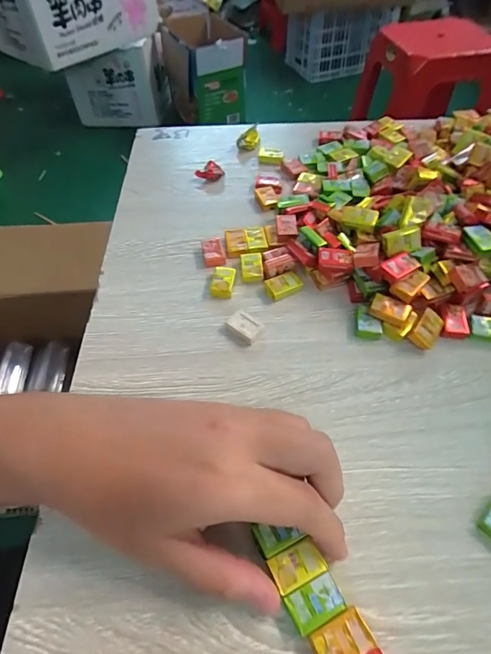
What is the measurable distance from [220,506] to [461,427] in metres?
0.163

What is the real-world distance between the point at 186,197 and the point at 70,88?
155.8 cm

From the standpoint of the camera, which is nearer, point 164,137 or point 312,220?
point 312,220

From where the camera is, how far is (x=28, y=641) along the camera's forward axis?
18.7 centimetres

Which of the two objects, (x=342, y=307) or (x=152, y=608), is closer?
(x=152, y=608)

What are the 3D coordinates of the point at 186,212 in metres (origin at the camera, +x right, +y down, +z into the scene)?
(-0.056, -0.109, 0.382)

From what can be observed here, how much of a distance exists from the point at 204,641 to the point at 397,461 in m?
0.136

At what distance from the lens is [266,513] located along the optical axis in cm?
17.4

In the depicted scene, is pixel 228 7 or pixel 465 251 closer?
pixel 465 251

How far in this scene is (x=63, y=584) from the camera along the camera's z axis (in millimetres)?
201

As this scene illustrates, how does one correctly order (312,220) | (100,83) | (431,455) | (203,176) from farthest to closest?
(100,83) → (203,176) → (312,220) → (431,455)

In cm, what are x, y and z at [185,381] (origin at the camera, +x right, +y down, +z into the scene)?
(-4.0, 3.7, 27.1)

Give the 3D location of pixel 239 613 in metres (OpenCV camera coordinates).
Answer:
(-0.003, 0.137, 0.192)

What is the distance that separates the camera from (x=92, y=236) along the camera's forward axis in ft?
2.647

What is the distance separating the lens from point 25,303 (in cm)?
79.2

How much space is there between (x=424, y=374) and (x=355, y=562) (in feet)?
0.414

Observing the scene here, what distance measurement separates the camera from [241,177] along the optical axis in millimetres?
409

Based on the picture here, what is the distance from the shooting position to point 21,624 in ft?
0.627

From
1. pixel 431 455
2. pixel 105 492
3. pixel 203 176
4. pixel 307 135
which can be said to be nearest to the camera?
pixel 105 492

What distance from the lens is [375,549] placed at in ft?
0.680

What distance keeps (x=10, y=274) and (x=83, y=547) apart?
823mm

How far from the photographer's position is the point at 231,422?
195 millimetres

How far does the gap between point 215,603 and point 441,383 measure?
18.6 centimetres
